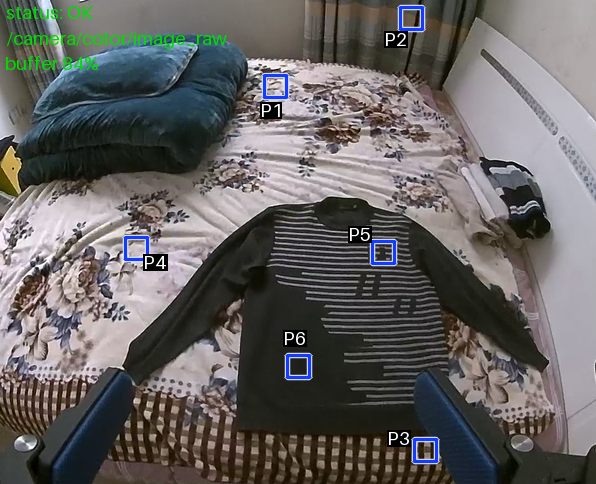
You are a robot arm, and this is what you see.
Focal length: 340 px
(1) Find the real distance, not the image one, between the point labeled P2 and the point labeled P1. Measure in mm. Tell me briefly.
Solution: 867 mm
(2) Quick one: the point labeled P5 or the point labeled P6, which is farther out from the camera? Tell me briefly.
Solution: The point labeled P5.
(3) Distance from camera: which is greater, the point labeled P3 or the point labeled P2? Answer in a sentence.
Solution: It would be the point labeled P2.
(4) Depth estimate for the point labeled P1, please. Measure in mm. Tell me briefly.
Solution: About 1421 mm from the camera.
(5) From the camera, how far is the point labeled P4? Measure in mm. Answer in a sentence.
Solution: Its depth is about 875 mm.
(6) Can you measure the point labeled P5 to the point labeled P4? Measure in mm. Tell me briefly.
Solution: 681 mm
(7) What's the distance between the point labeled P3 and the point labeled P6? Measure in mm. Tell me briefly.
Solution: roughly 346 mm
